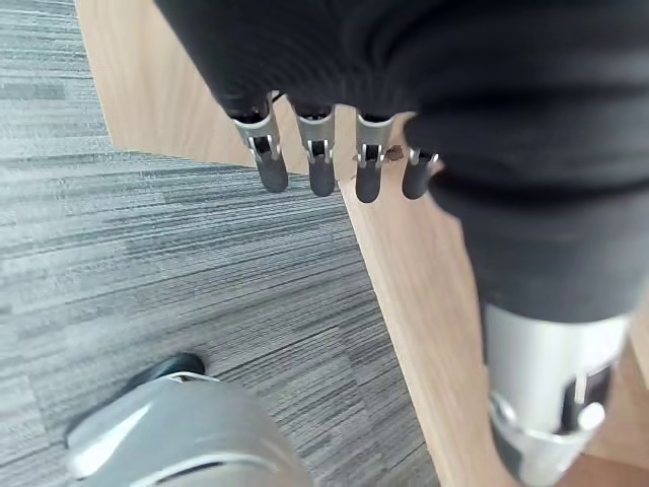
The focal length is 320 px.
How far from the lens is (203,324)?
0.494m

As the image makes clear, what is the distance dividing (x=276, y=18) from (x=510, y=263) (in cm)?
6.4

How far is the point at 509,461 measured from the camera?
8.3 centimetres

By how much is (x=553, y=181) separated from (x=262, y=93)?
72 mm

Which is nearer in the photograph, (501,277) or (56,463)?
(501,277)

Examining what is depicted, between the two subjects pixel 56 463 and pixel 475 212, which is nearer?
pixel 475 212

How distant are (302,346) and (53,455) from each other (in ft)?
1.185

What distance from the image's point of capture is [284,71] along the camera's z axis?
7.4 centimetres

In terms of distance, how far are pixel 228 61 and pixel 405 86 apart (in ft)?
0.136

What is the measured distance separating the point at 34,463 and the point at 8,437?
0.151 feet

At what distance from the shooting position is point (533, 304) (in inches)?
2.52

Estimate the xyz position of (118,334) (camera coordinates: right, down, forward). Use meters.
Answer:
(-0.298, 0.100, 0.445)

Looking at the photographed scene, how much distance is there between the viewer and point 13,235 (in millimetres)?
412

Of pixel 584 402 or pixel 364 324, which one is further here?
pixel 364 324

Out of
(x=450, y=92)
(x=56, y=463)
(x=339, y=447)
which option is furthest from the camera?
(x=339, y=447)

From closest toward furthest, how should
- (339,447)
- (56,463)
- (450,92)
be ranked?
(450,92) → (56,463) → (339,447)

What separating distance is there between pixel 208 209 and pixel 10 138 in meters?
0.261

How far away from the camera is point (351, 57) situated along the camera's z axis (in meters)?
0.065

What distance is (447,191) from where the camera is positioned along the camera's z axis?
0.223ft

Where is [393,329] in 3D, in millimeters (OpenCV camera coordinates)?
(128, 137, 656)

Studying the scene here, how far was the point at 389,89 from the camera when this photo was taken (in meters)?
0.069

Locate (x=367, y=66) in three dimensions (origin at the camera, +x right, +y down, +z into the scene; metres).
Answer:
(0.007, -0.040, 0.065)

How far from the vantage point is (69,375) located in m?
0.412
